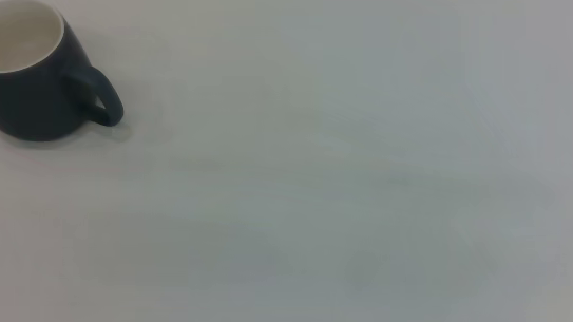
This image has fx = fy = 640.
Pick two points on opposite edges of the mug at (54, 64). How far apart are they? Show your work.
Actual span ≈ 11.1 cm
Opposite edges: (54, 8), (54, 139)
Apparent span = 139 - 8 = 131 px
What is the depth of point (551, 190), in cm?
54.3
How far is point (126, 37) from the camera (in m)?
0.618
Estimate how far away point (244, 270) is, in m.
0.504
